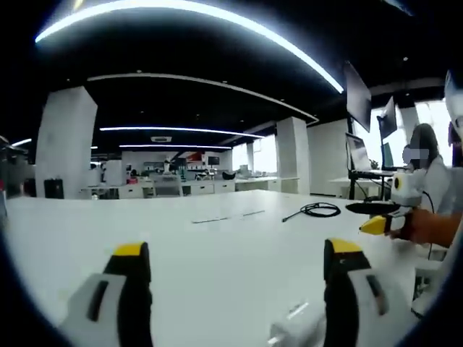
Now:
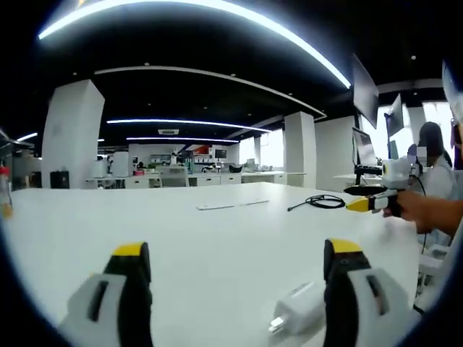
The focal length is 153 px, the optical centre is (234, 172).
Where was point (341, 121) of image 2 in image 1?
[333, 126]
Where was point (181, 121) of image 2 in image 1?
[173, 128]
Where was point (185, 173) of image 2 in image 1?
[178, 182]
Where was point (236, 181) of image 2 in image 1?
[230, 189]
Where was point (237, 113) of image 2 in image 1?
[230, 120]
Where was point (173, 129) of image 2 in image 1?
[166, 137]
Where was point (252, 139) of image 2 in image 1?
[244, 145]
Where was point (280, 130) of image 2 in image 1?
[272, 136]
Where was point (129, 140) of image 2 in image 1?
[122, 147]
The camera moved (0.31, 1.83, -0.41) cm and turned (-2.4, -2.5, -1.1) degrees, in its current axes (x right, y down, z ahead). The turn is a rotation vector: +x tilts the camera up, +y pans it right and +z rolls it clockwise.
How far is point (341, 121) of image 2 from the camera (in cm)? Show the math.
Match in image 1: (333, 126)
Lens distortion: too large to triangulate
Estimated depth ≈ 425.6 cm
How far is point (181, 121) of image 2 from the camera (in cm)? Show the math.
Match in image 1: (173, 128)
Lens distortion: too large to triangulate
Estimated depth ≈ 479.3 cm
